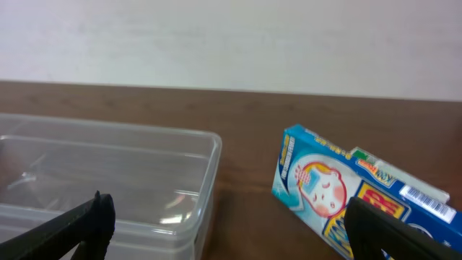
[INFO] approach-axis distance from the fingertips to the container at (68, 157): 19.7 cm
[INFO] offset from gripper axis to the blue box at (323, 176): 9.8 cm right / 7.6 cm down
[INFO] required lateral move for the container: left
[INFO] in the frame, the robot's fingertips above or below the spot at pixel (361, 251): above
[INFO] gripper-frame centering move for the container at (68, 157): 22.0 cm left / 9.5 cm down
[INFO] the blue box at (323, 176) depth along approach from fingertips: 13.1 cm
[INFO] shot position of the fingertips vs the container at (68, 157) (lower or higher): lower
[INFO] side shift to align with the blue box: 9.8 cm right
